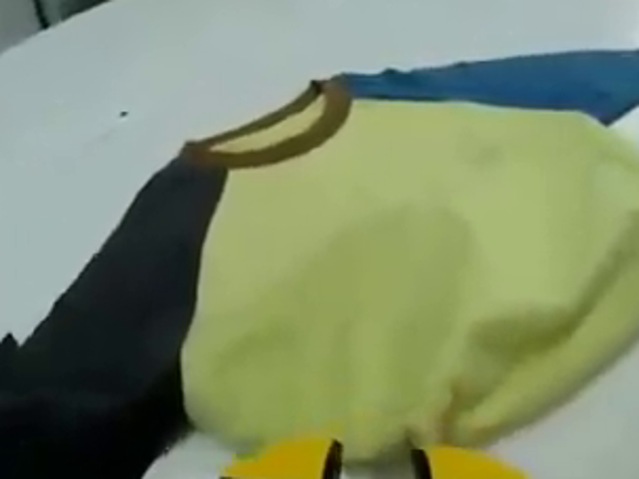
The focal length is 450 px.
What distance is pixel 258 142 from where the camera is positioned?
12.01 inches

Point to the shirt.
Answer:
(435, 279)

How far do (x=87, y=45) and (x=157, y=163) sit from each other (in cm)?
41.0

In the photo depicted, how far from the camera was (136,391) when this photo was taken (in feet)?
0.576

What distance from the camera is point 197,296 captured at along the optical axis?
0.215 metres

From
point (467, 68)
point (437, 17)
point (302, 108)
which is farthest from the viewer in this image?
point (437, 17)

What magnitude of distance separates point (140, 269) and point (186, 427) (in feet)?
0.312

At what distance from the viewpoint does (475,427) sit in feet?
0.505

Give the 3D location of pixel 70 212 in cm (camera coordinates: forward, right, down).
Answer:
(27.8, -17.4, -1.9)

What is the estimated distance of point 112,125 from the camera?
0.356 meters

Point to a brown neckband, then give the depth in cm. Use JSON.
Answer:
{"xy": [270, 129], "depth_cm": 31.7}

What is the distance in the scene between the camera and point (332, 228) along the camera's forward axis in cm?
23.9

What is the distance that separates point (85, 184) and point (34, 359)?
0.148 m

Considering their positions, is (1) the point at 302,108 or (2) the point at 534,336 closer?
(2) the point at 534,336

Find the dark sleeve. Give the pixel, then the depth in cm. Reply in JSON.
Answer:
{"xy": [66, 395], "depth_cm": 17.6}

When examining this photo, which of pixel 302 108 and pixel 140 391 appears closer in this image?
pixel 140 391

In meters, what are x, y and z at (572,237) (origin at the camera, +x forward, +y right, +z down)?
(0.187, 0.118, -0.001)

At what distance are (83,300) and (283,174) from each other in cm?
14.2

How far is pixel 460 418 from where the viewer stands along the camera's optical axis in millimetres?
155

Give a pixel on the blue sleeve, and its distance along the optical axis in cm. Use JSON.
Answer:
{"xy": [530, 81], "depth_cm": 35.6}

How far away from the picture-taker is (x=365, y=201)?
0.252 meters
